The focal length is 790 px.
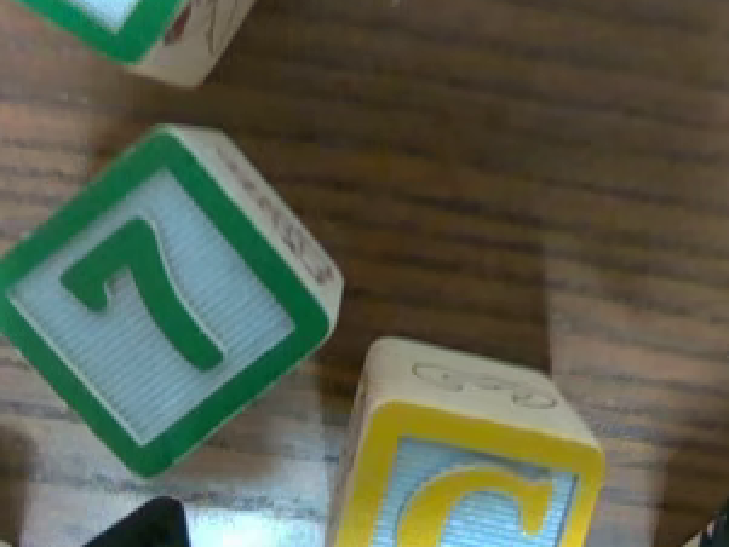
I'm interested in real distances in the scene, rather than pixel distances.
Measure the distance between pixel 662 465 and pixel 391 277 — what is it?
5.4cm

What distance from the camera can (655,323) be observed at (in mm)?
120

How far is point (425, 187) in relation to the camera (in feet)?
0.385

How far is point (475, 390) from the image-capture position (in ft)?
0.333

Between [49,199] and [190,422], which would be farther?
[49,199]

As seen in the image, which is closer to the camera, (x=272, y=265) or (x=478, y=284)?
(x=272, y=265)

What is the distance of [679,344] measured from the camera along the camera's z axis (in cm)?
12.1

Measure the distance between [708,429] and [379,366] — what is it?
5.7 centimetres

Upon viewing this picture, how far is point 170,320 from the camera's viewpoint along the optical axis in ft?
0.293

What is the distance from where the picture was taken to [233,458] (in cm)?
12.4

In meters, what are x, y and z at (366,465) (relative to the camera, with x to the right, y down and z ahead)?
(0.000, 0.023, 0.093)

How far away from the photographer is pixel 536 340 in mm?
121

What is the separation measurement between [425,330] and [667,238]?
40 millimetres

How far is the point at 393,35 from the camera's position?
0.375ft

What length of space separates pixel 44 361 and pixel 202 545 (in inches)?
1.95

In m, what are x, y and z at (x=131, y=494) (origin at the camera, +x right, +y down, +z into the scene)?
(-0.035, 0.034, 0.125)

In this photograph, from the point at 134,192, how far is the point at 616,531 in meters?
0.092

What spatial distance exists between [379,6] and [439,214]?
3.1 centimetres

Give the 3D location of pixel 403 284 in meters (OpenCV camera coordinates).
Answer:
(0.006, 0.002, 0.120)

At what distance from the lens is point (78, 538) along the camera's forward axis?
126 millimetres

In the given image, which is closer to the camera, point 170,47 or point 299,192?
point 170,47
